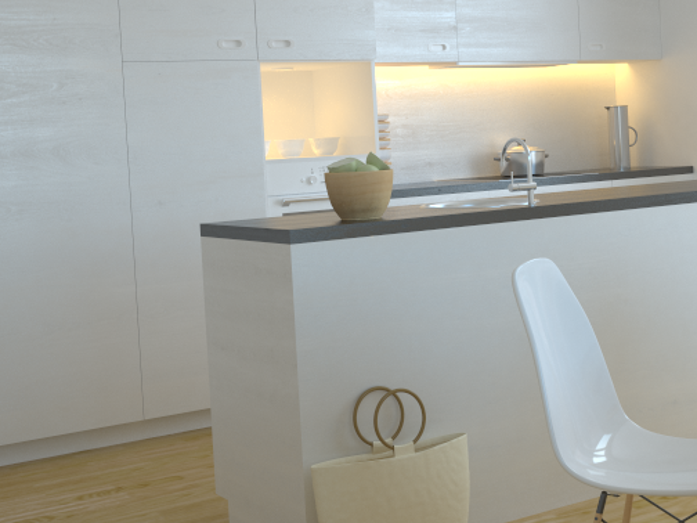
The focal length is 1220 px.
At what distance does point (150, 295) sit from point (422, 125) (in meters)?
1.98

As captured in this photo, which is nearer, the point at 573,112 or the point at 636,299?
the point at 636,299

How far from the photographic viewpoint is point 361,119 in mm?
5660

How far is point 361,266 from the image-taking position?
345 centimetres

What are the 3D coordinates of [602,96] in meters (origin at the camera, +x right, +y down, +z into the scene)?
(1.48, -0.96, 7.00)

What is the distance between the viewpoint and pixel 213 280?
3.79 meters

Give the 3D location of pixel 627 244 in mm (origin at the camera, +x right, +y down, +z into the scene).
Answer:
(910, -56, 3955)

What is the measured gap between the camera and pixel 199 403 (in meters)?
5.19

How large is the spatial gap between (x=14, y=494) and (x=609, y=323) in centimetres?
217

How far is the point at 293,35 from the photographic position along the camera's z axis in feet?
17.4

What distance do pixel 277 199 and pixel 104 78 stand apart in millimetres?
918

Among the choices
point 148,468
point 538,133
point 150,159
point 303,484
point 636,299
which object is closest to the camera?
point 303,484

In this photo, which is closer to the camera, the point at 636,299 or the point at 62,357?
the point at 636,299

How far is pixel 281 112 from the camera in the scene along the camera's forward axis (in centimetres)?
595

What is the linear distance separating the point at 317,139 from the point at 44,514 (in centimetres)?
224

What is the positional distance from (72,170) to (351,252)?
1827 millimetres

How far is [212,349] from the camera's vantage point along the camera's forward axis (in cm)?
385

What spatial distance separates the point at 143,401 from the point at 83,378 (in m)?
0.27

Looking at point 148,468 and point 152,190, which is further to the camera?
point 152,190

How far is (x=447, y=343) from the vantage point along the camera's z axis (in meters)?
3.61

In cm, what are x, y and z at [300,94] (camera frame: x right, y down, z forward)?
(-23, -82, 600)

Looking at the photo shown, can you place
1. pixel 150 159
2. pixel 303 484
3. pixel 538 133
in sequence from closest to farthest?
pixel 303 484 → pixel 150 159 → pixel 538 133

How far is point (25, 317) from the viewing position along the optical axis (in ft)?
15.8
